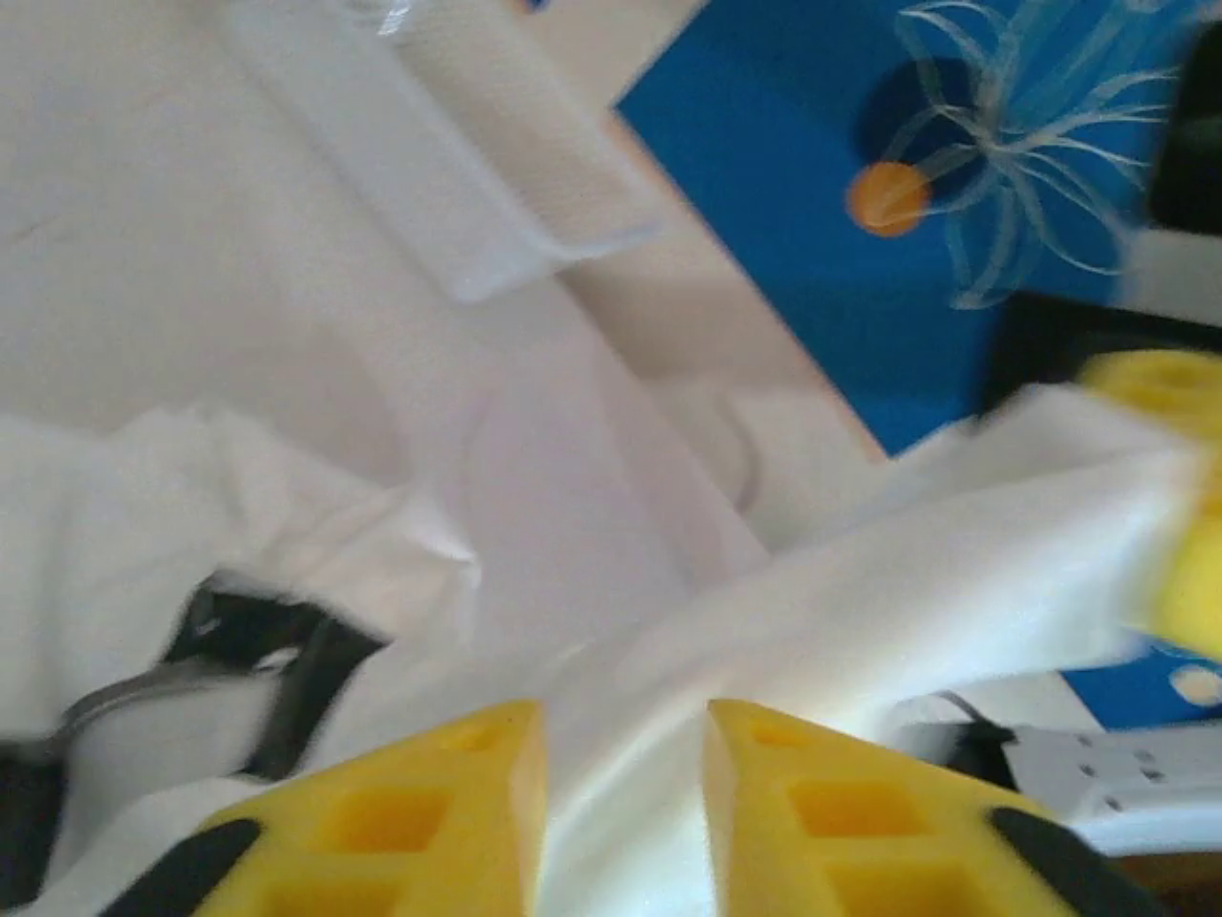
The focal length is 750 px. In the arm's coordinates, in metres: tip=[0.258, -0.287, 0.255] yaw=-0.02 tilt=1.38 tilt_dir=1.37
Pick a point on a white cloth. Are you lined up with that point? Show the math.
White cloth: pixel (917, 554)
Going straight down, the gripper lands: below the picture
Gap right in the picture ~ 0.036 m
Gap up in the picture ~ 0.032 m
Picture right, in the arm's axes = (cos(yaw), sin(yaw)) = (cos(-0.02), sin(-0.02)) = (1.000, -0.020)
Picture up, in the arm's axes = (-sin(yaw), cos(yaw)) = (0.020, 1.000)
Move = gap right * picture right + gap up * picture up = 0.036 * (1.000, -0.020) + 0.032 * (0.020, 1.000) = (0.037, 0.031) m
New position = tip + move = (0.258, -0.287) + (0.037, 0.031) = (0.295, -0.256) m
Length of the move = sqrt(0.037**2 + 0.031**2) = 0.048 m
Lined up (within 0.02 m)? 0.048 >= 0.02, so no
